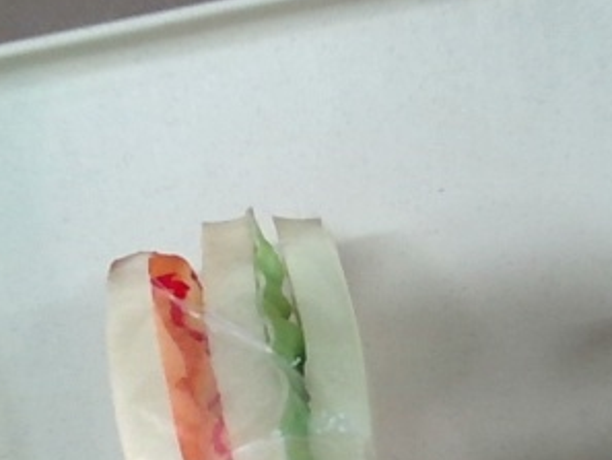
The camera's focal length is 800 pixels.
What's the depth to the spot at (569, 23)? Depth: 224 millimetres.
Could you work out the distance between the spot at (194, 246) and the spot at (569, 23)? Straight line: 121 millimetres.
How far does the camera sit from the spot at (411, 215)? Looks like 229 millimetres.
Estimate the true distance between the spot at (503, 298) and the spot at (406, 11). Approximately 84 millimetres.
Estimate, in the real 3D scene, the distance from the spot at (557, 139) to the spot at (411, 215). About 46 millimetres.
